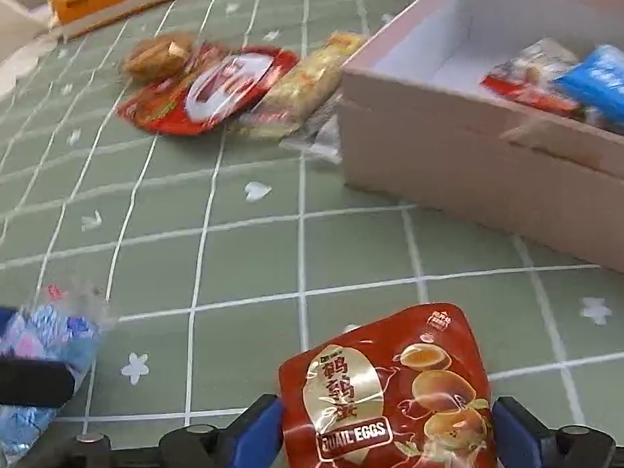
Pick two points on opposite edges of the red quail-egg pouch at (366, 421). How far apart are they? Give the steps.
Actual size ≈ 5.8 cm
Endpoints: (283, 443), (490, 389)
Size in pixels = sqrt((490 - 283)^2 + (443 - 389)^2) = 214 px
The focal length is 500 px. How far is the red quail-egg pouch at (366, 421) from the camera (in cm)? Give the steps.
Depth = focal length * actual size / size in pixels = 500 * 5.8 / 214 = 13.6 cm
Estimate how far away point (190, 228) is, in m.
0.243
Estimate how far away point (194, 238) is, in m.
0.238
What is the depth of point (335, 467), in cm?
12.3
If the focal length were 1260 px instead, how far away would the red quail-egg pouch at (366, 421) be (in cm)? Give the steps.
Depth = focal length * actual size / size in pixels = 1260 * 5.8 / 214 = 34.1 cm
